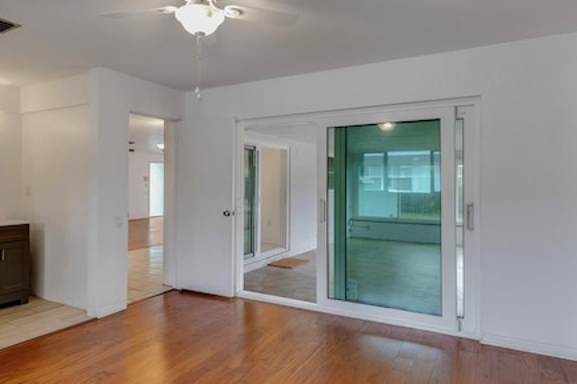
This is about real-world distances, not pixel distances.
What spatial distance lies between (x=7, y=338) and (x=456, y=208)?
3861mm

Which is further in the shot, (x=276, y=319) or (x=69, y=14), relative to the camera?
(x=276, y=319)

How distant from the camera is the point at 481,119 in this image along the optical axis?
3.25 meters

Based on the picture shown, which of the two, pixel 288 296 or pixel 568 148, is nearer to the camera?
pixel 568 148

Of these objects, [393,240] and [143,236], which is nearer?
[393,240]

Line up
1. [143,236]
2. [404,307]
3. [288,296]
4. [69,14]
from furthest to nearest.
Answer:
1. [143,236]
2. [288,296]
3. [404,307]
4. [69,14]

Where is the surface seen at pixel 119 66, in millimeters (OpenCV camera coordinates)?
(-1572, -1165, 3562)

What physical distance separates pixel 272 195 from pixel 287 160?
2.23ft

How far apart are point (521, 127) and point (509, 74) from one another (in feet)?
1.39

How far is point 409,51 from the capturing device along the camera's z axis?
332 centimetres

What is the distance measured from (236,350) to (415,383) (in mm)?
1291

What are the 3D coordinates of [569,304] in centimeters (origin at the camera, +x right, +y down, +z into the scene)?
(203, 82, 299)

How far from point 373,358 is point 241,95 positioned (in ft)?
9.52

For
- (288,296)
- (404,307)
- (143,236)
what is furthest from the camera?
(143,236)

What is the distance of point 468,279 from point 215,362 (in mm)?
2160

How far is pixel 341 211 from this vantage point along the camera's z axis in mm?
3909

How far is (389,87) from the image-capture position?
3.56 meters

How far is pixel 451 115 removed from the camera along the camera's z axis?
3.40m

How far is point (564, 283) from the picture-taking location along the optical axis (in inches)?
118

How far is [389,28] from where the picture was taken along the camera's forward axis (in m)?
2.84

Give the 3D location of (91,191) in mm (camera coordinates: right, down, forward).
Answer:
(-1872, -6, 3617)

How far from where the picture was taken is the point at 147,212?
12352 millimetres

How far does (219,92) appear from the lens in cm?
447
